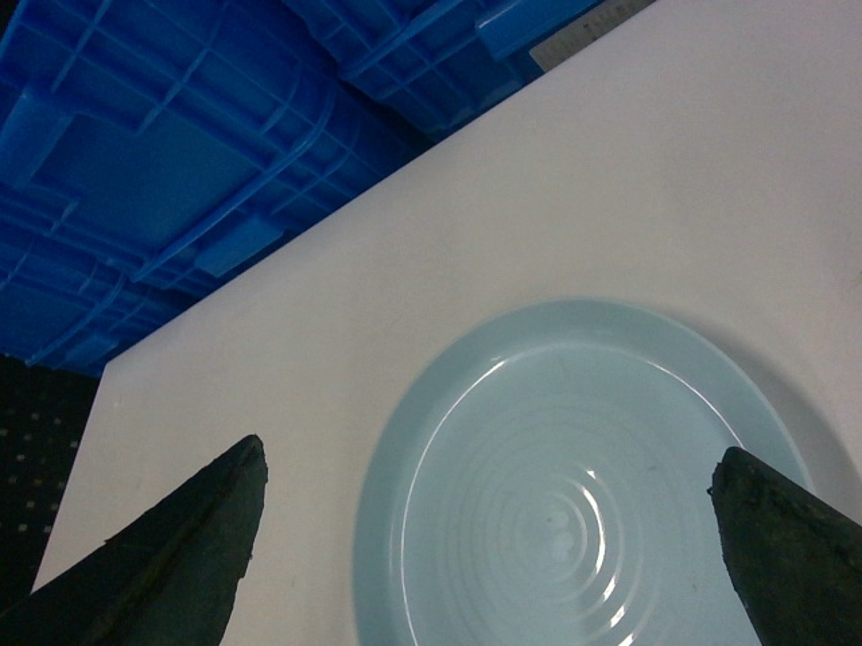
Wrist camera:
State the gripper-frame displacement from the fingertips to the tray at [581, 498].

In the end effector's own frame, reaching the tray at [581, 498] takes a move of 1.7in to the right, 3.3in down and 2.7in forward.

